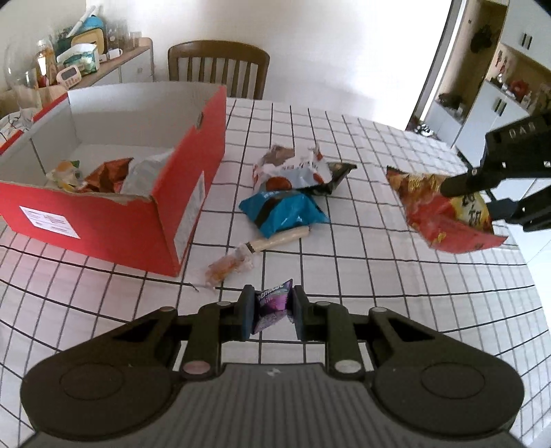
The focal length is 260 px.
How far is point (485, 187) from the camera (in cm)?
14.4
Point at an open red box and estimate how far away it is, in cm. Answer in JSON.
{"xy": [165, 193], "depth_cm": 16.6}
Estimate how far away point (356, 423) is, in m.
0.040
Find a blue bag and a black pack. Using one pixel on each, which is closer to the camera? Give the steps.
Blue bag: pixel (282, 214), depth ≈ 25.2 cm
Black pack: pixel (335, 176), depth ≈ 29.7 cm
Compare the depths: 25.2 < 29.7
Closer: blue bag
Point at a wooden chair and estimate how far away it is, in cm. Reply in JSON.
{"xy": [220, 50], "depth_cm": 83.2}
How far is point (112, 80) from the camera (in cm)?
59.9
